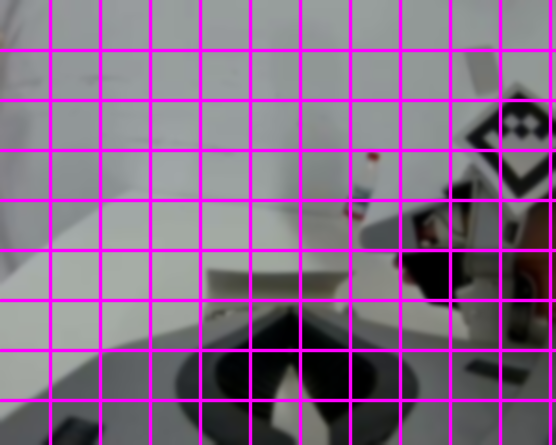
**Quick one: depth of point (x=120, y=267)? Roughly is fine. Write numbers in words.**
Nine inches.

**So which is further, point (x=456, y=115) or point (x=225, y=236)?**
Point (x=456, y=115).

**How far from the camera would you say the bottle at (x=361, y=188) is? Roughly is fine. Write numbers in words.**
Twenty inches.

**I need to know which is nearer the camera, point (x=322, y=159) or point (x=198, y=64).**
Point (x=198, y=64).

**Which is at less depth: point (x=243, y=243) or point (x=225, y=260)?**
Point (x=225, y=260).

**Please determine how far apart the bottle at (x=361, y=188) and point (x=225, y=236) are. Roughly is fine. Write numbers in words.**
Fifteen inches.

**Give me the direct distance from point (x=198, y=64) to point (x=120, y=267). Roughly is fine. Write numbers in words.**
Nineteen inches.

